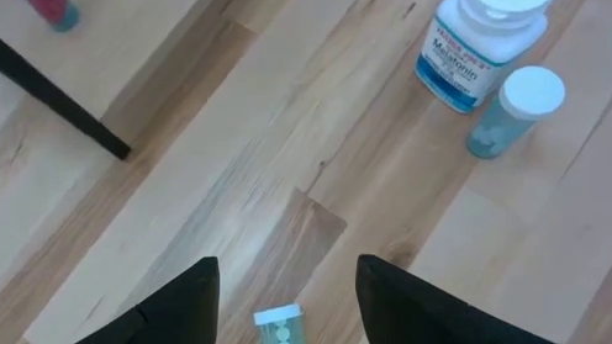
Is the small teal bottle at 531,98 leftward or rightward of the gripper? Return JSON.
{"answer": "right"}
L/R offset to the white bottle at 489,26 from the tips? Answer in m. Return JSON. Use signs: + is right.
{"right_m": 0.105}
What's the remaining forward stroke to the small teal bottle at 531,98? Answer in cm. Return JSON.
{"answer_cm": 10.0}
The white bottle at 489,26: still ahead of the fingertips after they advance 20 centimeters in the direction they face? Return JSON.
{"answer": false}
